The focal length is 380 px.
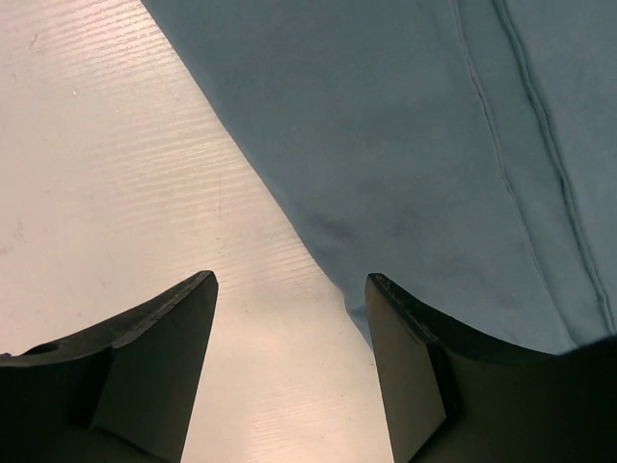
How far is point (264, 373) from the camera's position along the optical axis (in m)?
0.279

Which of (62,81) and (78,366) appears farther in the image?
(62,81)

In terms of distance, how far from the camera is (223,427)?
0.299 m

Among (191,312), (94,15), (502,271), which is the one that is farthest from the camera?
(502,271)

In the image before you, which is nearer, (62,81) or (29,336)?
(62,81)

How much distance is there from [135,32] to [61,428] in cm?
19.3

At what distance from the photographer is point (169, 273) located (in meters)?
0.244

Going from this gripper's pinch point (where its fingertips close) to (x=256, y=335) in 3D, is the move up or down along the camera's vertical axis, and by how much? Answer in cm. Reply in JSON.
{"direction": "down", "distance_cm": 5.2}

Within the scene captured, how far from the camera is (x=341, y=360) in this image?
0.907ft

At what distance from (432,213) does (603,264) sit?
0.128 meters

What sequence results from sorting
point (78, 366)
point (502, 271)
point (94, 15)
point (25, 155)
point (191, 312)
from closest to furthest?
point (78, 366)
point (191, 312)
point (94, 15)
point (25, 155)
point (502, 271)

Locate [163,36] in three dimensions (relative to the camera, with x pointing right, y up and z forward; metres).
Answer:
(-0.072, 0.103, 0.191)

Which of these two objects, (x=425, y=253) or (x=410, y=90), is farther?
(x=425, y=253)

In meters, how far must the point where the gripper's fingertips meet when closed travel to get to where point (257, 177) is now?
0.091

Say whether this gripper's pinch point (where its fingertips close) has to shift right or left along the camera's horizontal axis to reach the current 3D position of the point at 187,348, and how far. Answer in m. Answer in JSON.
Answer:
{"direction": "left", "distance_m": 0.031}

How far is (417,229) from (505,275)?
0.233 ft

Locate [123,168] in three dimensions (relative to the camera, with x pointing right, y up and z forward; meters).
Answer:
(-0.104, 0.040, 0.216)

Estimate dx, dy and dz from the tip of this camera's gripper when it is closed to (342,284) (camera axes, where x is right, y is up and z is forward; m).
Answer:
(0.030, -0.013, 0.097)

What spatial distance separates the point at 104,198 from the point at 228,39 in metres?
0.116

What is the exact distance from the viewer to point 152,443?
0.090m

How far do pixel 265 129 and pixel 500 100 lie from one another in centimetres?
13.0

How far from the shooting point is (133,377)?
8.1cm

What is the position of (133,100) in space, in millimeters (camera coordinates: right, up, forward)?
(-92, 74, 202)

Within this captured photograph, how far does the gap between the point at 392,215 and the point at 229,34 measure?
0.440 feet

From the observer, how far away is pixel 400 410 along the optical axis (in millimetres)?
100

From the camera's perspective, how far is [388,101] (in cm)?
20.3

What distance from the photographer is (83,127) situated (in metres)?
0.206
